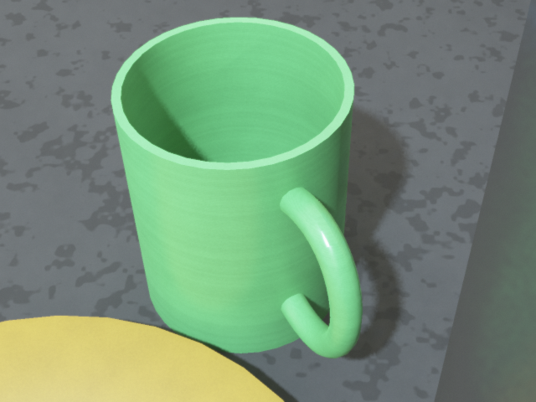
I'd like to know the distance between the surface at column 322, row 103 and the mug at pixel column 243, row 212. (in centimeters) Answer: About 6.4 cm
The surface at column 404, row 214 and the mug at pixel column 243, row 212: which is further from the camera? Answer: The surface at column 404, row 214
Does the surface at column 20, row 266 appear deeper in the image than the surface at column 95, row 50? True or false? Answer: False
